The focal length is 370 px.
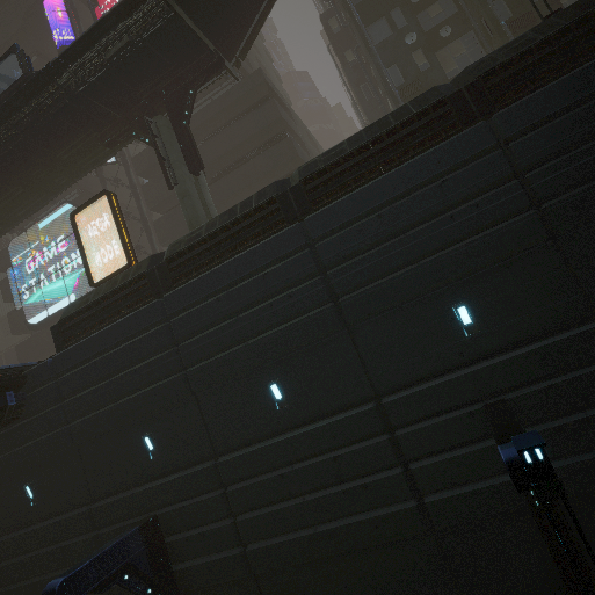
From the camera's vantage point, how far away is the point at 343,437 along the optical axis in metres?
11.0

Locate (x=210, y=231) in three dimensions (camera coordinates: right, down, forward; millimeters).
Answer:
(-3132, -2417, 13672)

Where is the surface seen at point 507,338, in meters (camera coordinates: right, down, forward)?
(5.58, 1.07, 9.56)

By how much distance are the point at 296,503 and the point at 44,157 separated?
21.4 meters

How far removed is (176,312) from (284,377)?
463 cm

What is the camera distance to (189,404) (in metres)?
13.4

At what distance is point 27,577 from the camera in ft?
52.0

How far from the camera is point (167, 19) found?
15.8 metres

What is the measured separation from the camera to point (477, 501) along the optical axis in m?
9.55

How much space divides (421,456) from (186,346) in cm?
836

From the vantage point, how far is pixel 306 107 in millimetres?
72303

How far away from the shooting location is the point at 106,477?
14.7 metres

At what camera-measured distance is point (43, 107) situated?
1803 centimetres

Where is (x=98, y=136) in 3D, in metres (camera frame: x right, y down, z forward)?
(-10.60, -8.63, 20.32)

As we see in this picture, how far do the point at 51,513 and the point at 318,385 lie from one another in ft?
41.8

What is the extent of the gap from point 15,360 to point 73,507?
104ft

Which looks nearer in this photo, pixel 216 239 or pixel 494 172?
pixel 494 172

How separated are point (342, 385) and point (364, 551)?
15.6 ft

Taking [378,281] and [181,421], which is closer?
[378,281]

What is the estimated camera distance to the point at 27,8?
34155 mm

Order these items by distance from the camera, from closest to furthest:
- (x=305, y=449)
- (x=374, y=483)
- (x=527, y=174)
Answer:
1. (x=527, y=174)
2. (x=374, y=483)
3. (x=305, y=449)

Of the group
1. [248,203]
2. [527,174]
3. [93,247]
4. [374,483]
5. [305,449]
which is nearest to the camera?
[527,174]

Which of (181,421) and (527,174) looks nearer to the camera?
(527,174)
